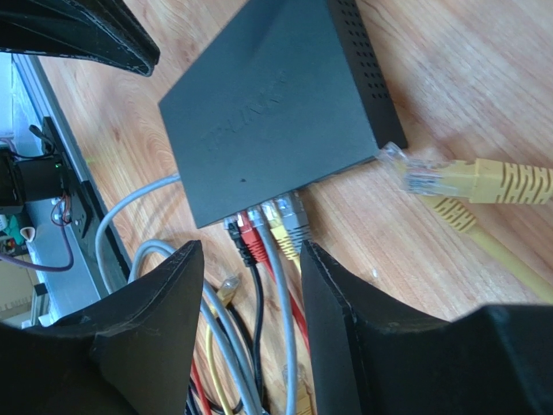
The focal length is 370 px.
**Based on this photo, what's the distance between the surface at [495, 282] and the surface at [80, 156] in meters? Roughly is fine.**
0.53m

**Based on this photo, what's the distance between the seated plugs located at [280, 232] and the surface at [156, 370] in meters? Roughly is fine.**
0.15m

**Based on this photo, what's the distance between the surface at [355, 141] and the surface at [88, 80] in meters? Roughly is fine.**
0.39m

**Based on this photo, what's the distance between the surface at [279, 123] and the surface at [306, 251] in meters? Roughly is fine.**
0.09m

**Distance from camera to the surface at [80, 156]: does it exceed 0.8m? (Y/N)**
N

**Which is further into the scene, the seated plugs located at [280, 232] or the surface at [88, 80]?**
the surface at [88, 80]

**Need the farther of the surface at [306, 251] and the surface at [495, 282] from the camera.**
the surface at [495, 282]

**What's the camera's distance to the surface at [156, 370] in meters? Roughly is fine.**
0.08m

